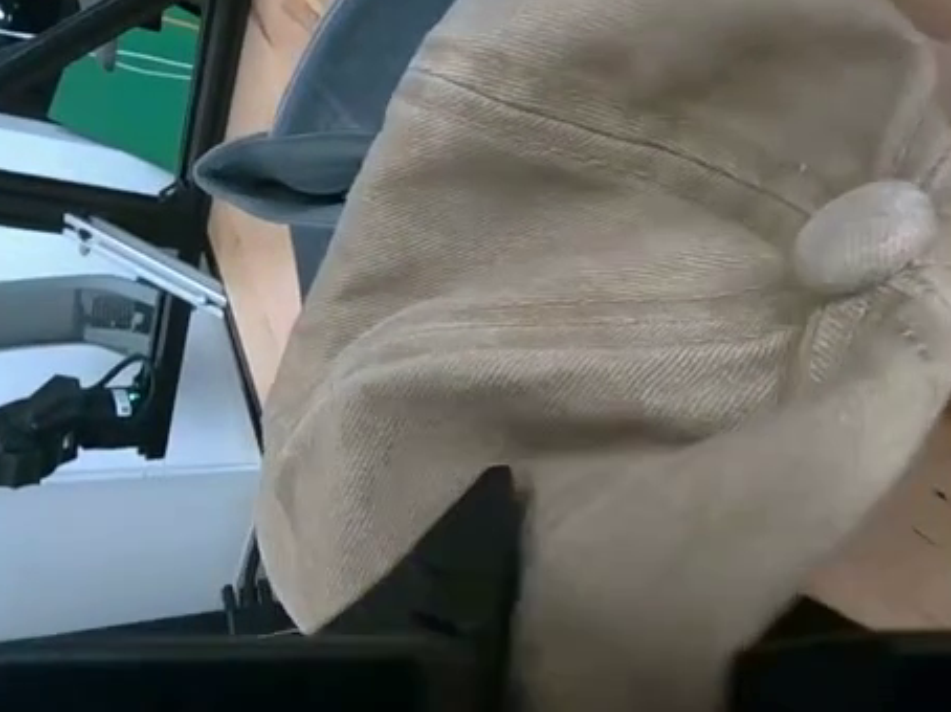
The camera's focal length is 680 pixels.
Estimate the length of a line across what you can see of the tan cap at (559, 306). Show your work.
Real size ≈ 9.9 cm
Endpoints: (344, 212), (909, 458)
Size in the image = √((909 − 344)² + (458 − 212)²) = 616 px
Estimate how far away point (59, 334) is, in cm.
270.9
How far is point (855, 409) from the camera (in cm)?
8.2
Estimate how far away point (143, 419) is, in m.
0.716
